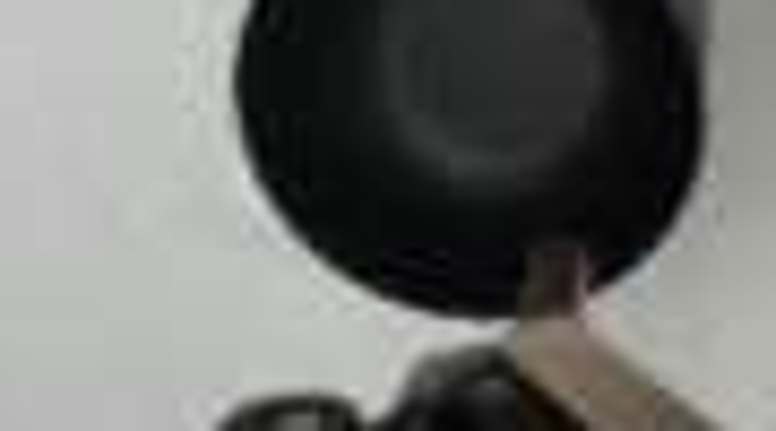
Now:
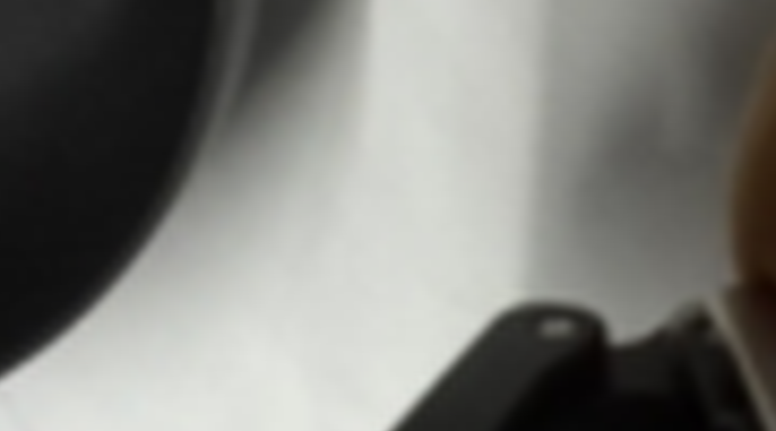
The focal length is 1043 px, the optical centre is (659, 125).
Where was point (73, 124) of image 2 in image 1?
[568, 172]
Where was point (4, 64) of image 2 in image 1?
[532, 147]
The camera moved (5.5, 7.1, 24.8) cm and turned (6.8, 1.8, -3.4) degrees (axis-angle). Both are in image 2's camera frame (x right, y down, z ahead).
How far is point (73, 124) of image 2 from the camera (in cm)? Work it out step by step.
Same point in image 1: (568, 172)
Lens distortion: small
Without the rotation = (568, 172) rotated by (-6.8, -1.8, 3.4) degrees = (527, 291)
Shift in x = 527 − 73 = 454 px
Pixels from centre = 527 − 659 = -132 px
Depth = (focal length × move right − pixels from centre × move ahead) ÷ shift = (1043 × 5.5 − (-132) × 24.8) ÷ 454 = (5736.5 − (-3273.6)) ÷ 454 = 9010.1 ÷ 454 = 19.8 cm
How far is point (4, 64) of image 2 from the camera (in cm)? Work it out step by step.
Same point in image 1: (532, 147)
Lens distortion: small
Without the rotation = (532, 147) rotated by (-6.8, -1.8, 3.4) degrees = (492, 263)
Shift in x = 492 − 4 = 488 px
Pixels from centre = 492 − 659 = -167 px
Depth = (focal length × move right − pixels from centre × move ahead) ÷ shift = (1043 × 5.5 − (-167) × 24.8) ÷ 488 = (5736.5 − (-4141.6)) ÷ 488 = 9878.1 ÷ 488 = 20.2 cm
